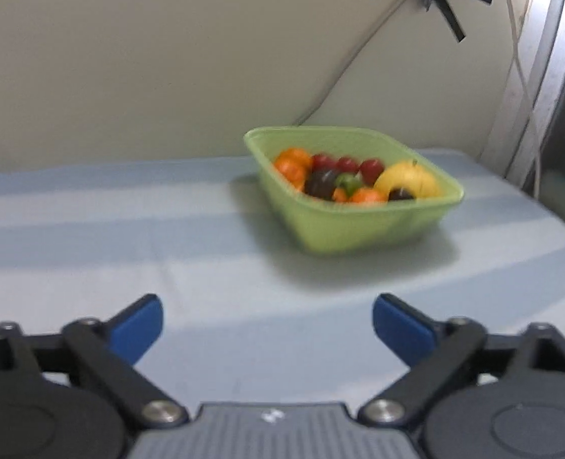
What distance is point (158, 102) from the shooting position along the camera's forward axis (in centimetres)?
36.8

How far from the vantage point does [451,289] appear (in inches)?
11.00

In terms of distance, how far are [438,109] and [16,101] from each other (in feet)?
1.84

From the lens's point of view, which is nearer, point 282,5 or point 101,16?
point 101,16

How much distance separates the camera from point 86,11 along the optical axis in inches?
10.98

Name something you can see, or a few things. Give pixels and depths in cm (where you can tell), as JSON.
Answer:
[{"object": "green tub", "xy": [360, 219], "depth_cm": 26.3}, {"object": "tabletop", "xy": [63, 249], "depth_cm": 25.0}, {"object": "fruits", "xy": [345, 178], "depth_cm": 34.6}, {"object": "white cable", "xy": [345, 67]}]

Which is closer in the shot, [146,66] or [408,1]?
[146,66]

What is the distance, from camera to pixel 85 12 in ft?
0.92

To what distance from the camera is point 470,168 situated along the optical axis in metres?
0.51

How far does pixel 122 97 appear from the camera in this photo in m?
0.35

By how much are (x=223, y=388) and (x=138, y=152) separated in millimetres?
295

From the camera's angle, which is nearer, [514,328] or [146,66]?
[514,328]

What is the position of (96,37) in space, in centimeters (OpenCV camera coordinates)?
(-18.2, -18.6, 29.9)

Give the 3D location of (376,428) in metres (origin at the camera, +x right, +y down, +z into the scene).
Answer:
(0.017, 0.035, 0.058)

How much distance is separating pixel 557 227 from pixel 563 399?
18.51 inches

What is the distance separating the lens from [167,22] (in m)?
0.32

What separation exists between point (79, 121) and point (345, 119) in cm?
32.3

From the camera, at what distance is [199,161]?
1.352ft
